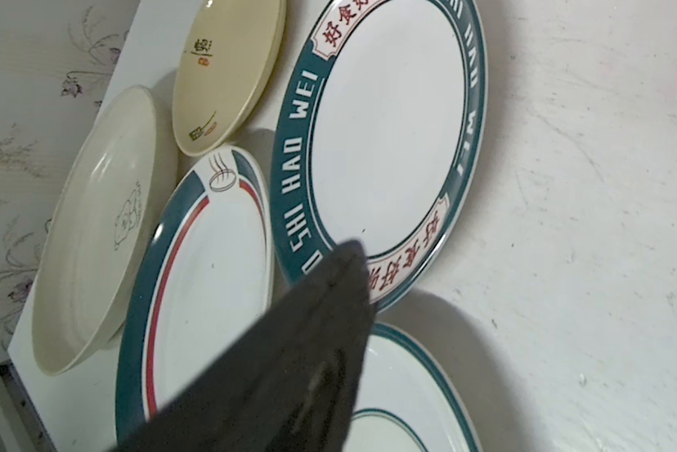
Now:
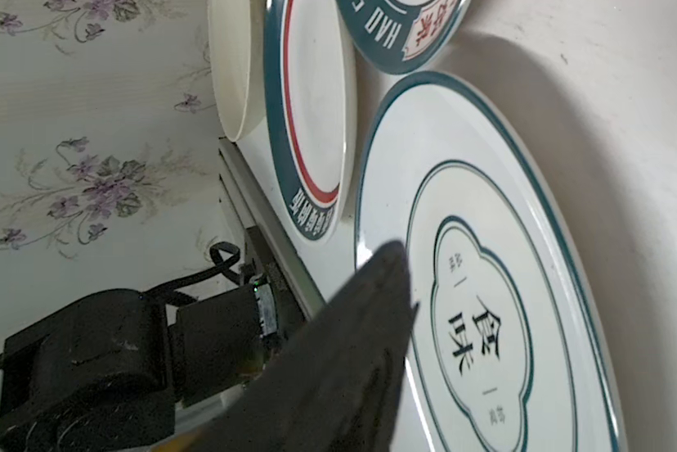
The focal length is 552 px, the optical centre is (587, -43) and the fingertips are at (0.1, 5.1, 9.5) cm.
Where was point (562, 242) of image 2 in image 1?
out of view
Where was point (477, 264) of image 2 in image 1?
out of view
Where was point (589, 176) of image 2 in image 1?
[503, 427]
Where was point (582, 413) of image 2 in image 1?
out of view
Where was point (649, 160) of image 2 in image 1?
[554, 414]
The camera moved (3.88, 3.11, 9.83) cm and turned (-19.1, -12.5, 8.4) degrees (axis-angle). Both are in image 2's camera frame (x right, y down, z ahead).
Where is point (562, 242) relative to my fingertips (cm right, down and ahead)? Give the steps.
Match in image 1: out of view, so can't triangulate
Depth by eye ≈ 14.4 cm
Right of the camera ≈ -0.6 cm
Down from the camera ≈ 7.0 cm
From the fingertips = (right, down, depth) - fingertips = (-0.6, 7.0, 14.4) - (0.1, 5.1, 9.5) = (-0.7, 1.9, 4.9) cm
Would the fingertips close on that exact spot? no
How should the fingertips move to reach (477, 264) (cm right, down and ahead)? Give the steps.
Match in image 1: out of view, so can't triangulate
Depth by eye ≈ 20.4 cm
Right of the camera ≈ -4.1 cm
Down from the camera ≈ 10.6 cm
From the fingertips = (right, down, depth) - fingertips = (-4.1, 10.6, 20.4) - (0.1, 5.1, 9.5) = (-4.2, 5.5, 10.9) cm
Would the fingertips close on that exact spot? no
